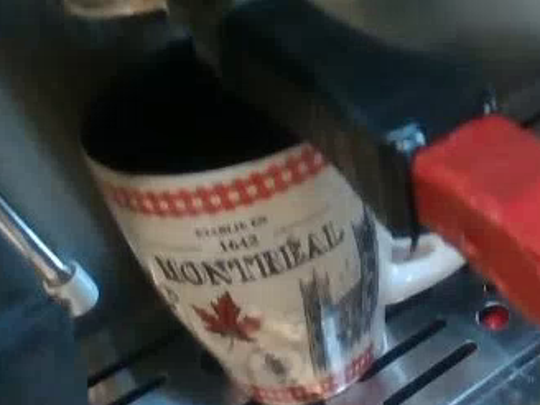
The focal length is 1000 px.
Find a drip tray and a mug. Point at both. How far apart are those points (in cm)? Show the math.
Drip tray: pixel (471, 399), depth ≈ 30.0 cm
Mug: pixel (256, 241), depth ≈ 25.5 cm
Offset across the image ≈ 7.8 cm
Depth offset = 30.0 − 25.5 = 4.5 cm
Distance = √(offset across the image² + depth offset²) = √(7.8² + 4.5²) = 9.0 cm
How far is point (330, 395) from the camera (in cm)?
30.6
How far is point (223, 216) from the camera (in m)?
0.250
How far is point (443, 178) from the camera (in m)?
0.165
